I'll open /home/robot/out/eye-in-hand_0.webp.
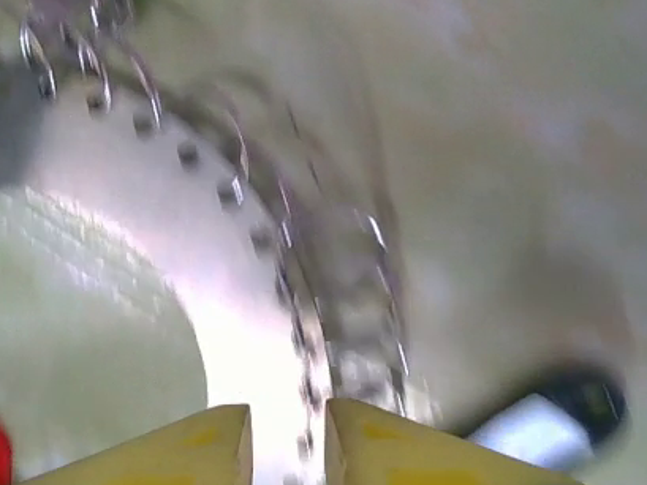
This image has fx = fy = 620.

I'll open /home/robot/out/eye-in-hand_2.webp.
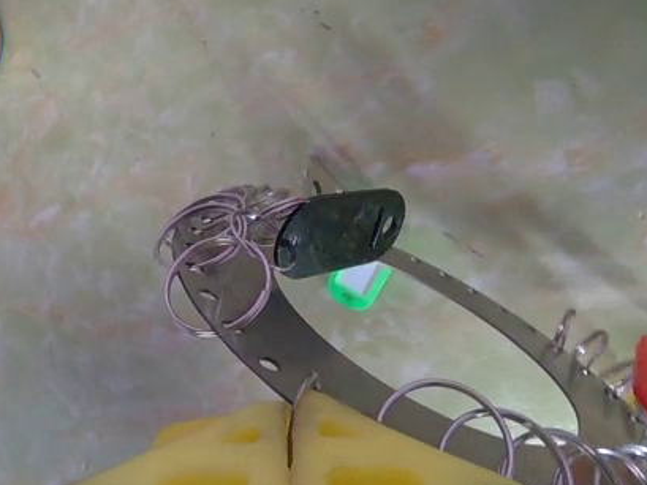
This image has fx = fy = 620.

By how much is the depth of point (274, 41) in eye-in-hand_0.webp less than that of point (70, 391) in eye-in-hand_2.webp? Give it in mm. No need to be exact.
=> 252 millimetres
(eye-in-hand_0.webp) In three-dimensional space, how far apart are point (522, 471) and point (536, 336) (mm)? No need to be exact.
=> around 63 millimetres
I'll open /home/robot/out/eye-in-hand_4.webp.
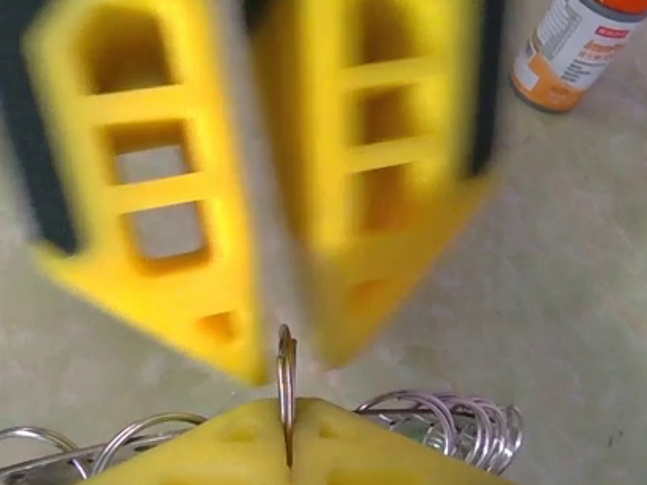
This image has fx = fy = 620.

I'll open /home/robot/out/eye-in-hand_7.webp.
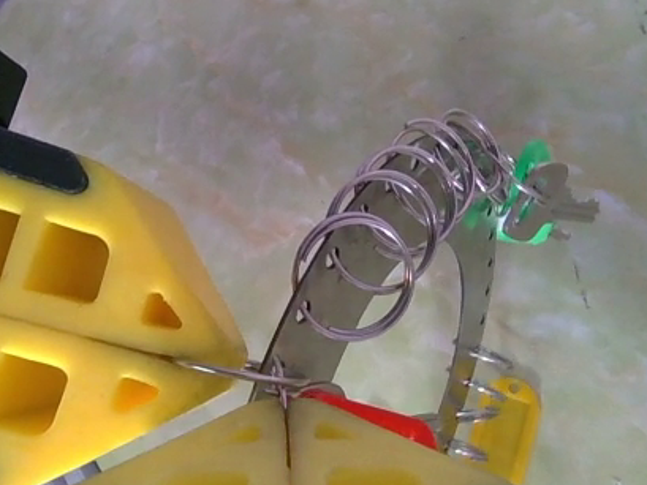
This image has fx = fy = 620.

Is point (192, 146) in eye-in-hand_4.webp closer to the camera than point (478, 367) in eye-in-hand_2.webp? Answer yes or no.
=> yes
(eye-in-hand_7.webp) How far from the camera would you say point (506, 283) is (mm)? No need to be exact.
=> around 265 millimetres
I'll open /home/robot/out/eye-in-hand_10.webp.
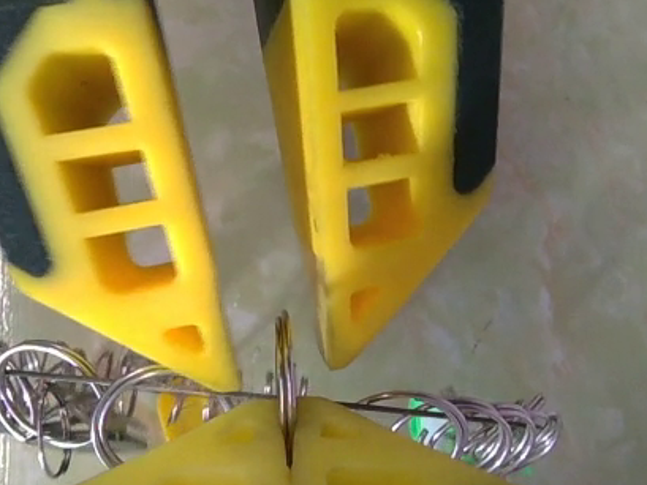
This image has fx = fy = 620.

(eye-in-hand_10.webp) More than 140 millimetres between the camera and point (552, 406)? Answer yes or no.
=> yes
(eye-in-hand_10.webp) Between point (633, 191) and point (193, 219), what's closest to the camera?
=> point (193, 219)
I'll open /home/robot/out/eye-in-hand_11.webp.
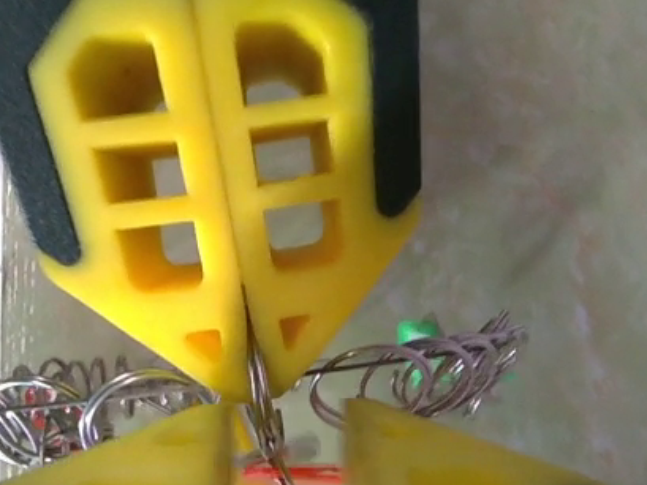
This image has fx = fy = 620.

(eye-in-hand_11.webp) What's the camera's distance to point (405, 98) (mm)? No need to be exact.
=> around 74 millimetres
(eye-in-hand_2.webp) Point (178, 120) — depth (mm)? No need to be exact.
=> around 318 millimetres
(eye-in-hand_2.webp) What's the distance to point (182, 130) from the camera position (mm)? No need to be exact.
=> around 318 millimetres
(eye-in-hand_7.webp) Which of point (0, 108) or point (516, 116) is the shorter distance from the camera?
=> point (0, 108)
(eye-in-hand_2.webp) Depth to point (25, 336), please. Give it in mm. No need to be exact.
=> around 383 millimetres
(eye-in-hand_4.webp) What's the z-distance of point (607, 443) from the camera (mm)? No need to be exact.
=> around 322 millimetres
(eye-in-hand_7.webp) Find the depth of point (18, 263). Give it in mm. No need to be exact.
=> around 83 millimetres
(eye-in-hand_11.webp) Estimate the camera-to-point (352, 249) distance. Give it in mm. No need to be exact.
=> around 83 millimetres
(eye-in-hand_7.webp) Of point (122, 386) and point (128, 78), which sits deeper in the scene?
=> point (128, 78)
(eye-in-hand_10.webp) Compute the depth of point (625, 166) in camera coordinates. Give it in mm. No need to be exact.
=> around 326 millimetres
